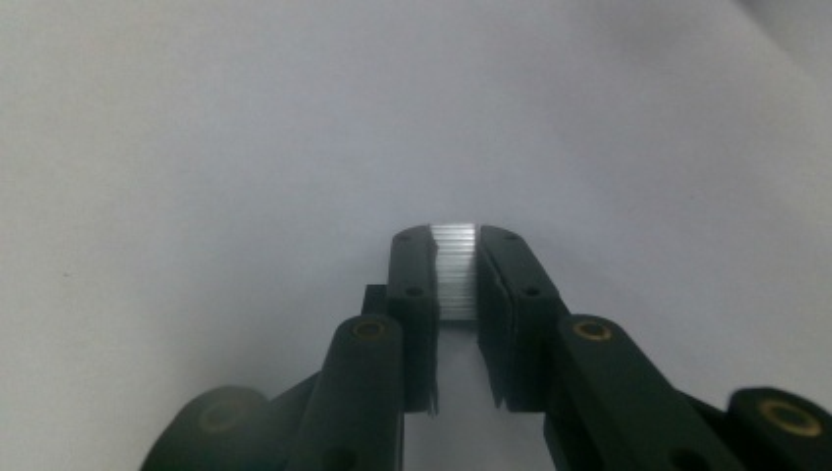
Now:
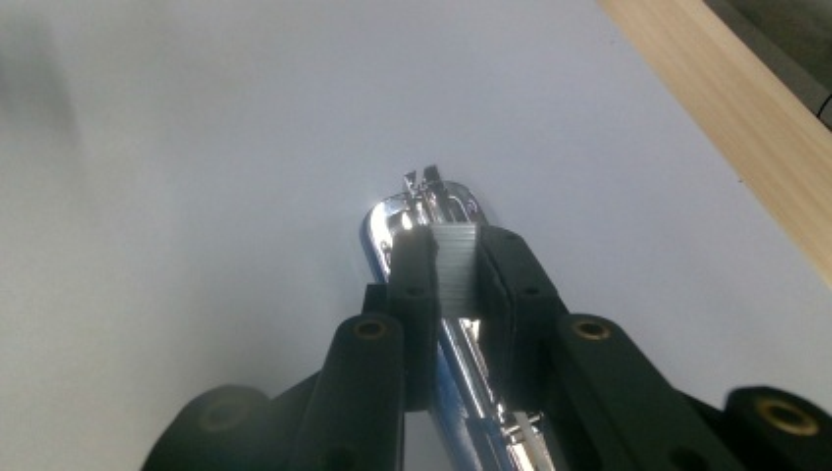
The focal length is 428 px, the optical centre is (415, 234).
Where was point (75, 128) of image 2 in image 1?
out of view
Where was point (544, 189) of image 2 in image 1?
out of view
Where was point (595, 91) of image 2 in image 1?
out of view
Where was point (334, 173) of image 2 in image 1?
out of view
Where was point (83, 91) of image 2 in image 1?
out of view
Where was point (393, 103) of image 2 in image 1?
out of view
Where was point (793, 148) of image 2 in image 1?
out of view
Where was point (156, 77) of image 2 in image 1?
out of view
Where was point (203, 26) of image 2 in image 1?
out of view
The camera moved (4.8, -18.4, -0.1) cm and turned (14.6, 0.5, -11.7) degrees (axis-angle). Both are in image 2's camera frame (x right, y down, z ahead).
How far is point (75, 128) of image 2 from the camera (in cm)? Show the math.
Match in image 1: out of view, so can't triangulate
Estimated depth ≈ 22.3 cm
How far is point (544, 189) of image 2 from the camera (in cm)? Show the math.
Match in image 1: out of view, so can't triangulate
Estimated depth ≈ 21.9 cm
